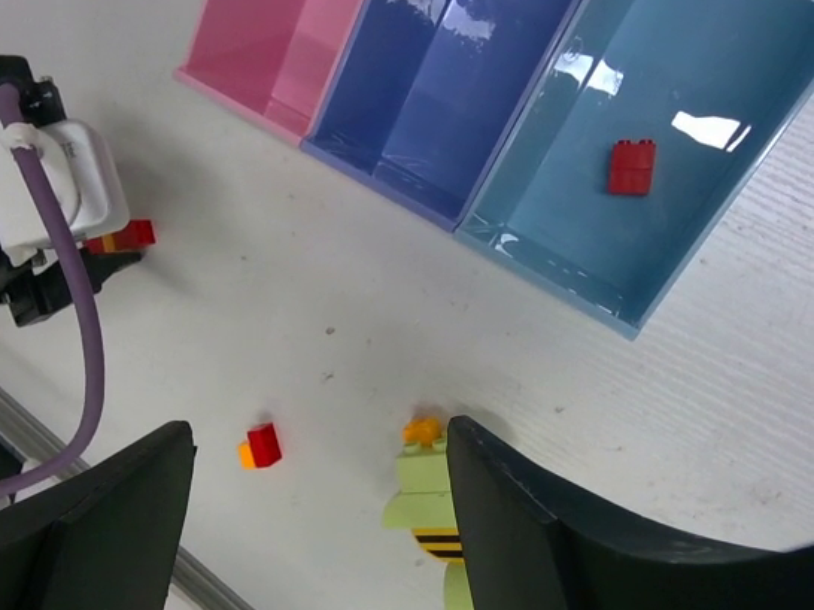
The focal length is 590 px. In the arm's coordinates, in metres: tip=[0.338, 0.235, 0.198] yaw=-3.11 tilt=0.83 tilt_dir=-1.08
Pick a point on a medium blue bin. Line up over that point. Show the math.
Medium blue bin: at (699, 73)
Spot straight below the gripper: (479, 345)
Offset right in the image ≈ 0.090 m
Offset up in the image ≈ 0.116 m
Image right, in the arm's axes = (cos(yaw), sin(yaw)) = (cos(-3.11), sin(-3.11)) = (-1.000, -0.032)
Image up, in the arm's axes = (-sin(yaw), cos(yaw)) = (0.032, -1.000)
Move = offset right * image right + offset up * image up = 0.090 * (-1.000, -0.032) + 0.116 * (0.032, -1.000) = (-0.086, -0.119) m
Target = tip + move = (0.338, 0.235) + (-0.086, -0.119) = (0.252, 0.116) m
Distance to move = sqrt((-0.086)^2 + (-0.119)^2) = 0.147 m
Lined up before the move (within 0.02 m)? 0.147 >= 0.02, so no
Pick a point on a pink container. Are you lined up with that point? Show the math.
Pink container: at (266, 51)
Spot straight below the gripper: (479, 345)
Offset right in the image ≈ -0.105 m
Offset up in the image ≈ 0.151 m
Image right, in the arm's axes = (cos(yaw), sin(yaw)) = (cos(-3.11), sin(-3.11)) = (-1.000, -0.032)
Image up, in the arm's axes = (-sin(yaw), cos(yaw)) = (0.032, -1.000)
Move = offset right * image right + offset up * image up = -0.105 * (-1.000, -0.032) + 0.151 * (0.032, -1.000) = (0.110, -0.148) m
Target = tip + move = (0.338, 0.235) + (0.110, -0.148) = (0.448, 0.087) m
Distance to move = sqrt(0.110^2 + (-0.148)^2) = 0.184 m
Lined up (within 0.02 m)? 0.184 >= 0.02, so no
